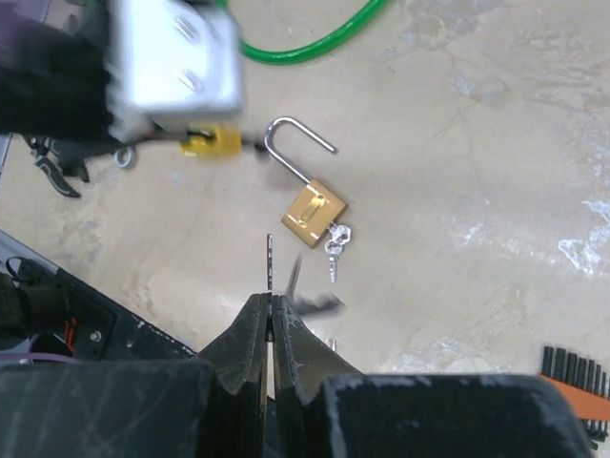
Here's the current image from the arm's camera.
is the camera less than 800 millimeters away from the spot at pixel [51, 18]
A) Yes
B) No
A)

is the camera less than 300 millimeters away from the spot at pixel [335, 131]
A) No
B) Yes
A)

is the camera less than 800 millimeters away from the spot at pixel [529, 362]
A) No
B) Yes
B)

is the camera less than 200 millimeters away from the spot at pixel [292, 48]
A) No
B) Yes
A)

is the camera less than 200 millimeters away from the spot at pixel [286, 145]
A) No
B) Yes
A)

